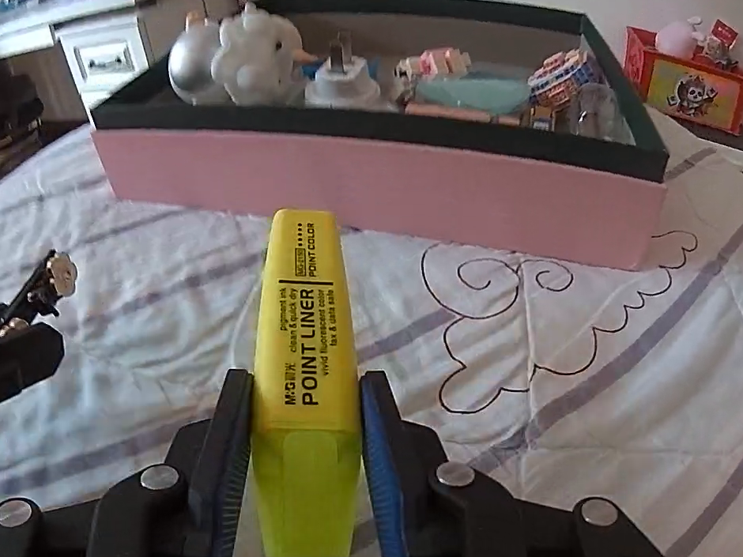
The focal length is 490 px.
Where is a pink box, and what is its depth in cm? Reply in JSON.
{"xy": [375, 198], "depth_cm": 21.0}
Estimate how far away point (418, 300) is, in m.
0.19
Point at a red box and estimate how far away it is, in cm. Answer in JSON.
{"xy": [688, 92], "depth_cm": 84.2}
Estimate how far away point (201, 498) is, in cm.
6.9
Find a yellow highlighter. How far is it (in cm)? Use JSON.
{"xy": [308, 309], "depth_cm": 11.6}
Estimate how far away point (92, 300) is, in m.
0.21
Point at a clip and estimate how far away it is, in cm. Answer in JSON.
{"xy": [53, 277], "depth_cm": 15.8}
